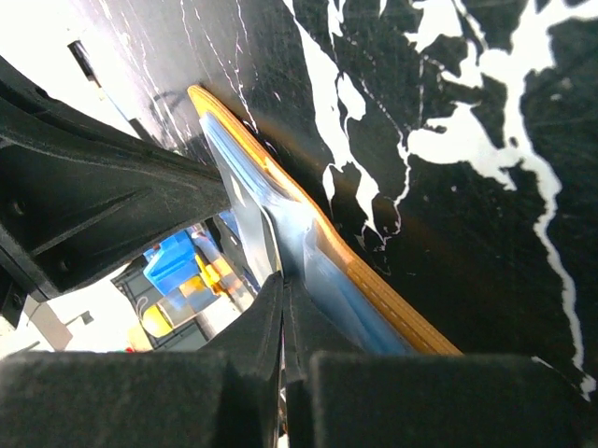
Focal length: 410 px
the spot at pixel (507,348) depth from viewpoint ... 8 centimetres
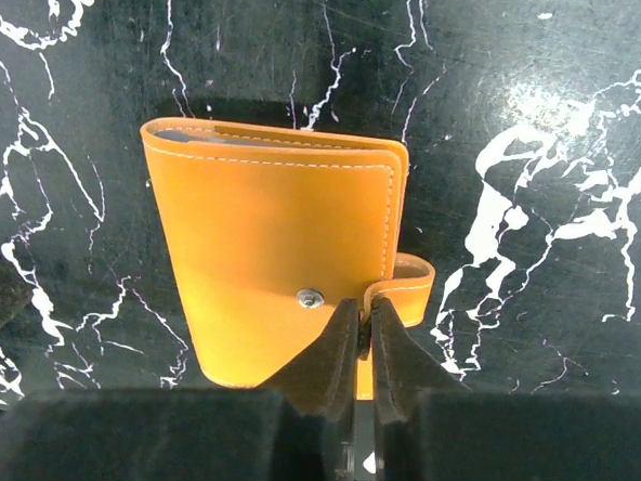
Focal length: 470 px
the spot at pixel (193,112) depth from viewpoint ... 14 centimetres
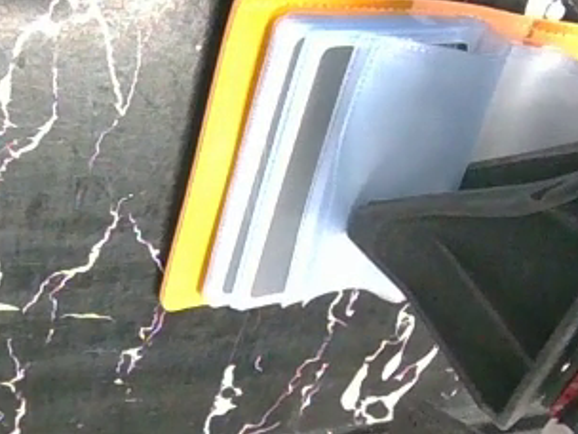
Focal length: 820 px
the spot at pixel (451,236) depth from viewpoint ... 24 centimetres
